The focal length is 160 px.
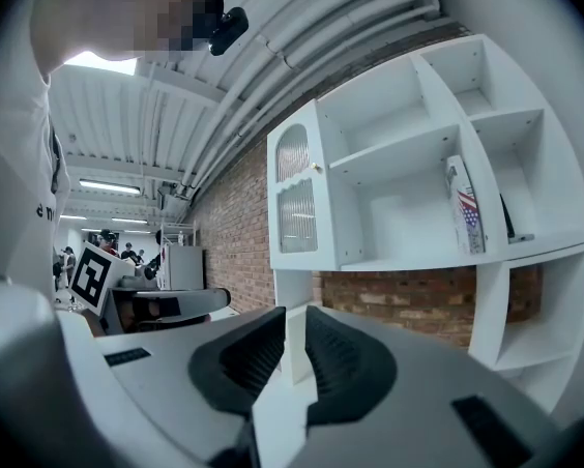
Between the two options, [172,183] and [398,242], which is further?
[172,183]

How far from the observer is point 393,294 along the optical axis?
563 mm

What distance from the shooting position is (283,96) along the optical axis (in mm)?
1029

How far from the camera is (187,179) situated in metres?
2.179

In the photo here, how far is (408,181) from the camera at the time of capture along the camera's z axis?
48.9 cm

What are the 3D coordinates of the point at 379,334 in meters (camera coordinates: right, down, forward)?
(0.043, 0.051, 0.064)

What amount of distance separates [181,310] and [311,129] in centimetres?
61.6

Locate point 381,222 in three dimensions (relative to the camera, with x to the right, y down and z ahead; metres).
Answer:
(0.350, -0.045, 0.561)

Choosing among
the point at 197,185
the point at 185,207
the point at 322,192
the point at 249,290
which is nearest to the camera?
the point at 322,192

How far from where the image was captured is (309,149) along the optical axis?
0.509 m

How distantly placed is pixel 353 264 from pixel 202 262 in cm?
243.7

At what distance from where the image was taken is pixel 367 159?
1.358ft

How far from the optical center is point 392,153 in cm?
37.3

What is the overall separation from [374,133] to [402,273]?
24.35 inches

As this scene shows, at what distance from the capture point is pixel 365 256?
23.46 inches

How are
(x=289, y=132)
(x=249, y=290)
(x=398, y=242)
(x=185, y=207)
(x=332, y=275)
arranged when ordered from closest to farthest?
(x=398, y=242) < (x=289, y=132) < (x=332, y=275) < (x=249, y=290) < (x=185, y=207)

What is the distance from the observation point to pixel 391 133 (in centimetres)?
52.1

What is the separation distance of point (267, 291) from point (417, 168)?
1.170 m

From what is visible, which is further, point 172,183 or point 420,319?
point 172,183

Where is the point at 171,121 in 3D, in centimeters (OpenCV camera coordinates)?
(-147.7, -135.3, 138.1)

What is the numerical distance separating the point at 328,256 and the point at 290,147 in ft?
1.503

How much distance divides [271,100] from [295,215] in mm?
1111

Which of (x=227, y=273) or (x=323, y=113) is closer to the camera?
(x=323, y=113)
